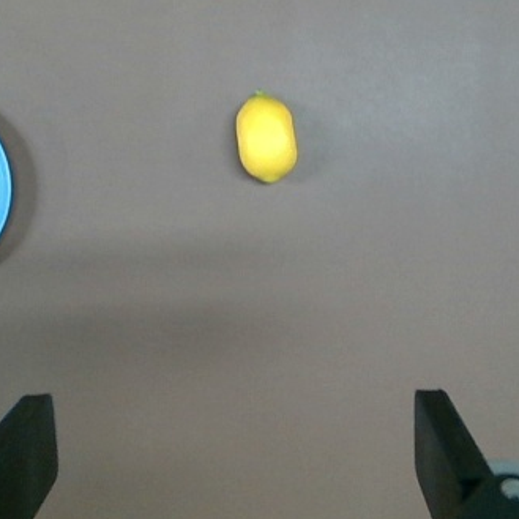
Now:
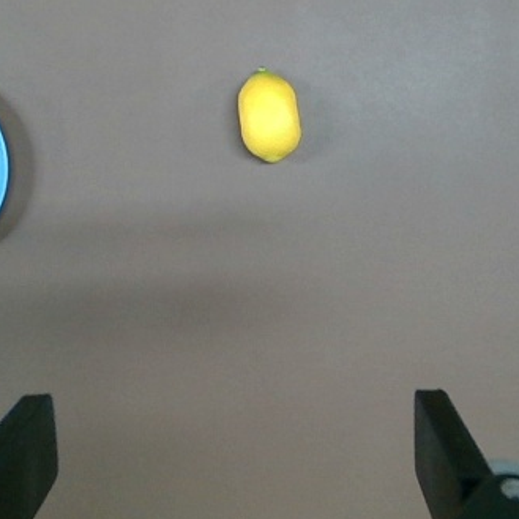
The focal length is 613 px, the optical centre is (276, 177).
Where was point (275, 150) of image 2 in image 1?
[272, 171]
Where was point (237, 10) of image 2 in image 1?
[235, 35]
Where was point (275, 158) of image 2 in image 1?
[272, 179]
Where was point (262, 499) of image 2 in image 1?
[261, 518]
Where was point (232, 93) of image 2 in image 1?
[230, 116]
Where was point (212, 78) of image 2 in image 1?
[210, 100]
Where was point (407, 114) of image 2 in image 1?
[401, 135]
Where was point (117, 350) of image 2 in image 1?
[117, 369]
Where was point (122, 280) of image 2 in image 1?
[122, 298]
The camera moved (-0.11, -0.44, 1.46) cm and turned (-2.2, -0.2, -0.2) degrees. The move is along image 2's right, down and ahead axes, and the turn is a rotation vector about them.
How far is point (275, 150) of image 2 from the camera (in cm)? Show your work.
Match in image 1: (272, 171)
Lens distortion: small
With the camera's turn undone = (272, 171) rotated by (2.2, 0.2, 0.2) degrees = (274, 147)
Shift in y = 147 - 150 = -3 px, too small to triangulate
Estimated depth ≈ 58.3 cm
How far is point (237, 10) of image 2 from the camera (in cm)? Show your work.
Match in image 1: (235, 35)
Lens distortion: small
With the camera's turn undone = (235, 35) rotated by (2.2, 0.2, 0.2) degrees = (237, 10)
Shift in x = 237 - 237 = 0 px, too small to triangulate
Estimated depth ≈ 62.6 cm
